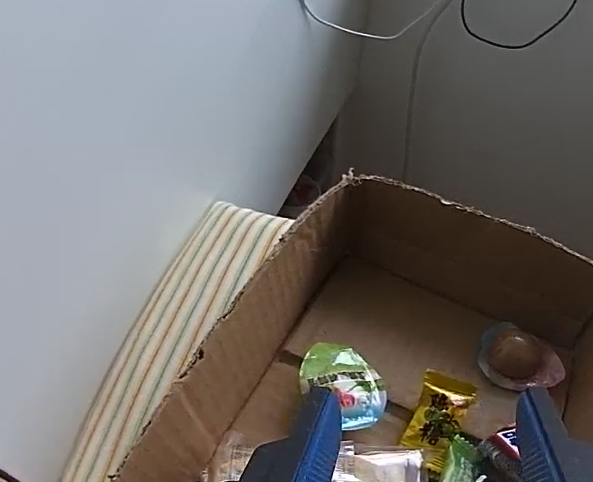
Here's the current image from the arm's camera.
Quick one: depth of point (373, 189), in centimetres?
approximately 27 centimetres
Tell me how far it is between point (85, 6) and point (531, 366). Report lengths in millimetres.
approximately 271 millimetres
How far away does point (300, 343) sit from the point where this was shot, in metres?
approximately 0.26 metres
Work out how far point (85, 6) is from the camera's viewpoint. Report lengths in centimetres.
approximately 18 centimetres
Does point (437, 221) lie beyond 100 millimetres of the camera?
yes
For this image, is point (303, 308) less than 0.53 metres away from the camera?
yes
